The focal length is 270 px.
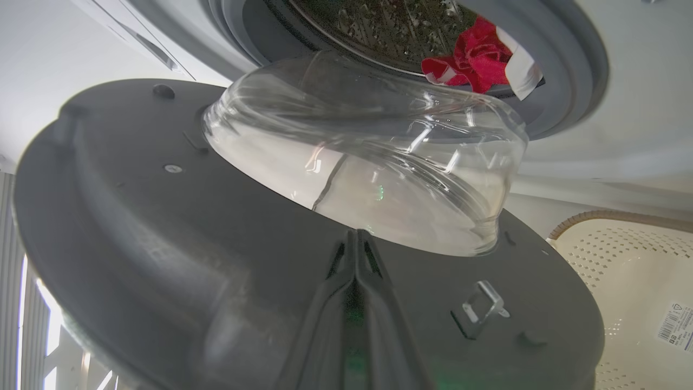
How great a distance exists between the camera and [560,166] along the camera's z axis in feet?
1.154

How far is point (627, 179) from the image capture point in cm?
27.3

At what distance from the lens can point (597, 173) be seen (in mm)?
304

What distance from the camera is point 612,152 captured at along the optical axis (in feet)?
0.852

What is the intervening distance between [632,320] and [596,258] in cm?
12.9

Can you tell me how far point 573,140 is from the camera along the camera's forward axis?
10.74 inches

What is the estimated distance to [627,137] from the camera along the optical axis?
220 millimetres

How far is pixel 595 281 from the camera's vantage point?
38.8 centimetres

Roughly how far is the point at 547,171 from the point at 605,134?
0.160m

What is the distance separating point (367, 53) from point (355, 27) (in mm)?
37

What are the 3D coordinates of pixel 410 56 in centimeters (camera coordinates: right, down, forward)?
(9.8, -21.1, 39.6)

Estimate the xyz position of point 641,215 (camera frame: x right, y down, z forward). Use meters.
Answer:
(0.382, 0.025, 0.323)

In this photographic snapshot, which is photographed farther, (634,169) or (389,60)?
(389,60)

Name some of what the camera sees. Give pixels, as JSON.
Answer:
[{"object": "glass bowl", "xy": [367, 162]}, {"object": "metal latch hook", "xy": [481, 303]}, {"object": "washing machine", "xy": [622, 108]}]

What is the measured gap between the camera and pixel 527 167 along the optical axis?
15.74 inches

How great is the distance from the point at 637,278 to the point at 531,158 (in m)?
0.263
